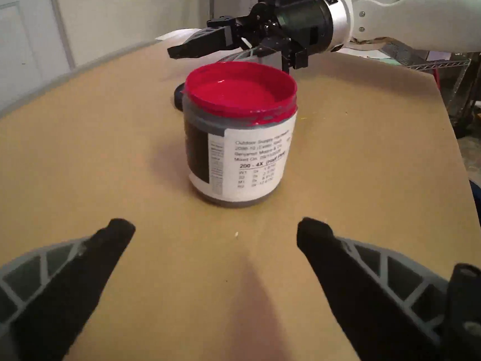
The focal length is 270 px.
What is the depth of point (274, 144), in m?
0.160
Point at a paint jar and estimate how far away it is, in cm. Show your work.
Pixel: (244, 92)
Edges: (239, 61), (239, 205)
Size in pixels = 205 - 61 = 144 px
True size ≈ 10.2 cm
Depth = focal length · true size / size in pixels = 270 · 10.2 / 144 = 19.1 cm
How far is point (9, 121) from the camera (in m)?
0.267
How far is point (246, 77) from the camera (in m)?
0.192
